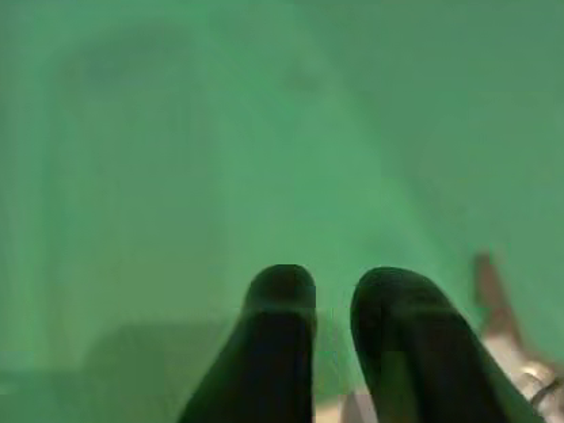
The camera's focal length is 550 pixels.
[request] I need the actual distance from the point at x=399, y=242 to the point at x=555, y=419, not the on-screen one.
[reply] The point at x=555, y=419 lies at a distance from the point at x=399, y=242 of about 2.3 inches.
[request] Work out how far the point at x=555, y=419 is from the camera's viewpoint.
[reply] The point at x=555, y=419 lies at roughly 4.7 inches from the camera.
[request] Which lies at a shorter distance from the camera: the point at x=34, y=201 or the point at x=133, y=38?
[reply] Comparing how far the point at x=34, y=201 and the point at x=133, y=38 are from the camera, the nearer is the point at x=34, y=201.
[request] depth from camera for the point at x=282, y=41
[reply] Looking through the camera, the point at x=282, y=41 is about 8.7 inches away.
